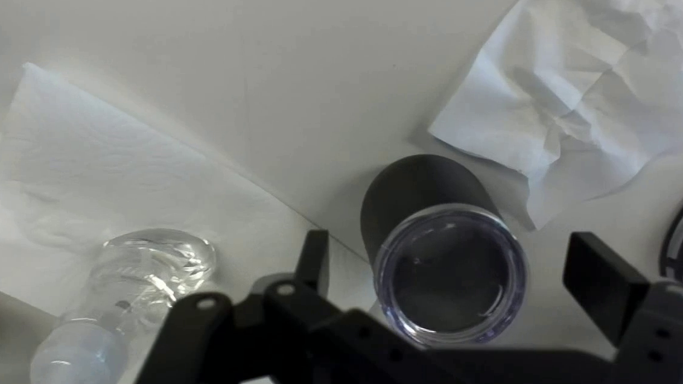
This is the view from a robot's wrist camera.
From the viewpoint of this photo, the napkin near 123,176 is 32.4 centimetres away.
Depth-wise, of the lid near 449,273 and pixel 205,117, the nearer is the lid near 449,273.
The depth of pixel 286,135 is 32.1 centimetres.
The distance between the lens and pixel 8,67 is 30.2 centimetres.
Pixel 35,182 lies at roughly 32.4 centimetres from the camera.
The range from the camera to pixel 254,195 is 33.5 centimetres.
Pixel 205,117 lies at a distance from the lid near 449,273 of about 19.7 centimetres.
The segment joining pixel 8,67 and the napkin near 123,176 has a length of 9.7 centimetres.
